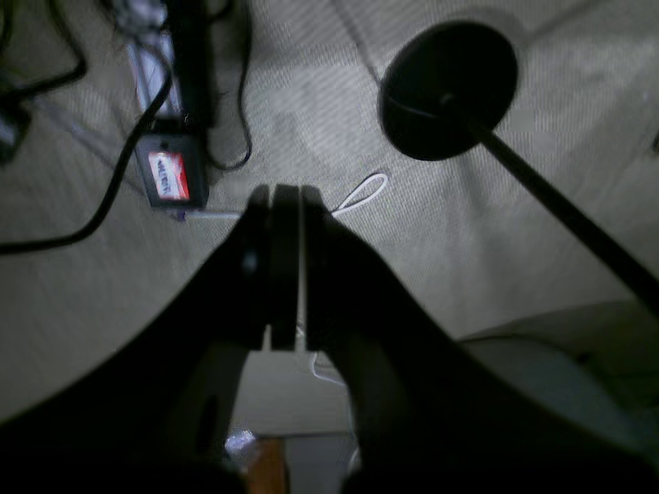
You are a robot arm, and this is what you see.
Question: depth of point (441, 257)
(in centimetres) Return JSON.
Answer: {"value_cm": 92.8}

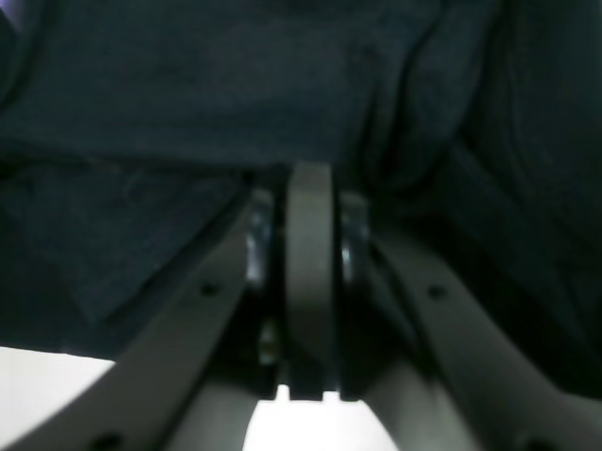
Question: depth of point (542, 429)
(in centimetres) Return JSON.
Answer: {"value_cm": 5.8}

